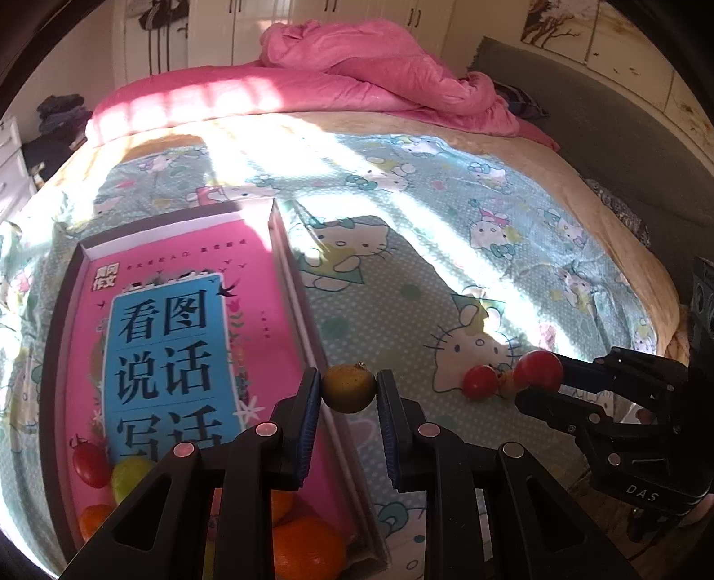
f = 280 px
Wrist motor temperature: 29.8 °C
Not the pixel distance, the real one: how far is the box near x=292, y=267 from the spot at pixel x=147, y=354? (in cm) Format: JSON
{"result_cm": 13.0}
Next, the distance between the spot at pixel x=183, y=394 and the small yellow fruit near x=506, y=384. (in cm) Format: JSON
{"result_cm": 23.9}
Work out how far the box near x=292, y=267 is from the camera's viewpoint. (in cm) Format: JSON
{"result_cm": 20.1}
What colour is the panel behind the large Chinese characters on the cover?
Blue
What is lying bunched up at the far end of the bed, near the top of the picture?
It is a pink quilt or blanket.
Give the depth of the yellow-green fruit near x=349, y=387 relative to the camera. (in cm) Format: JSON
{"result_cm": 10.8}
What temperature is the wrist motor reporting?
The wrist motor is reporting 29.8 °C.
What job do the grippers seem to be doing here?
Sorting small fruits into a box
